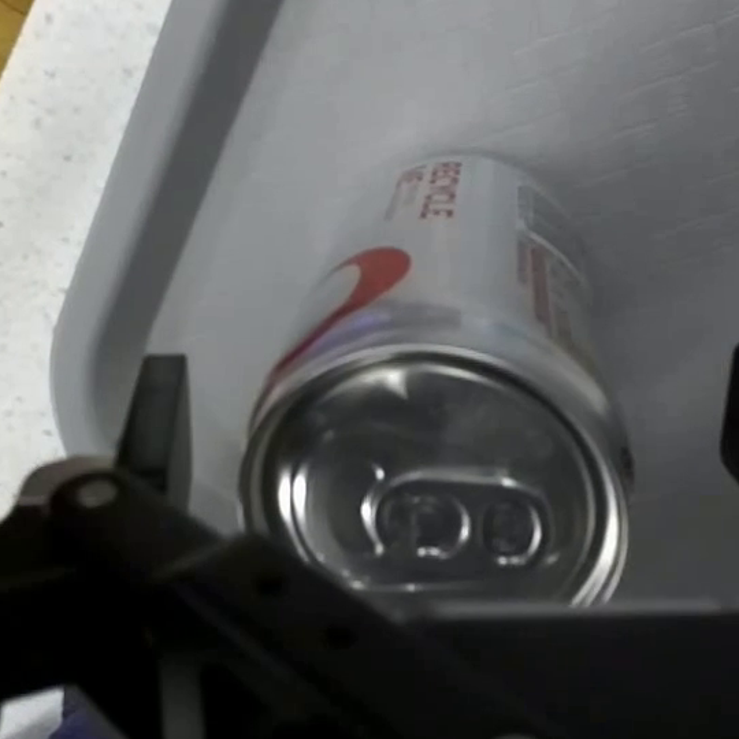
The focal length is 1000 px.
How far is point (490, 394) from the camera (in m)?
0.133
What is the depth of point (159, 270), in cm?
24.8
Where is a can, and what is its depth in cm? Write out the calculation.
Position in the image: (434, 456)
Edges: (271, 372), (601, 381)
Apparent span = √((601 - 271)² + (381 - 372)²) = 330 px
True span ≈ 4.6 cm
Depth = focal length × true span / apparent span = 1000 × 4.6 / 330 = 13.9 cm
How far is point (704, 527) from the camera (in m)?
0.248
